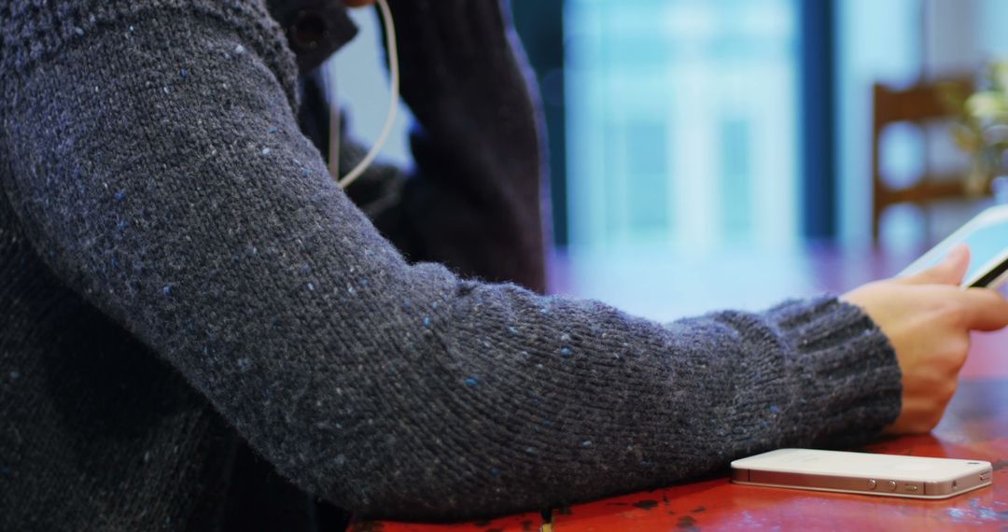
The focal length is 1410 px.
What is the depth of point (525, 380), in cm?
65.7
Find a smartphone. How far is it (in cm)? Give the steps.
Pixel: (863, 472)
Edges: (732, 469), (992, 477)
Size in the image = √((992 - 732)² + (477 - 469)²) = 260 px
Physical size ≈ 12.6 cm
Depth = focal length × physical size / size in the image = 1410 × 12.6 / 260 = 68.3 cm
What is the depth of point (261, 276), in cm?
64.2
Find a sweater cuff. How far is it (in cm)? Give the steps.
Pixel: (839, 369)
Edges: (805, 301), (873, 438)
Size in the image = √((873 - 805)² + (438 - 301)²) = 153 px
Physical size ≈ 8.3 cm
Depth = focal length × physical size / size in the image = 1410 × 8.3 / 153 = 76.5 cm
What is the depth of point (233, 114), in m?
0.661
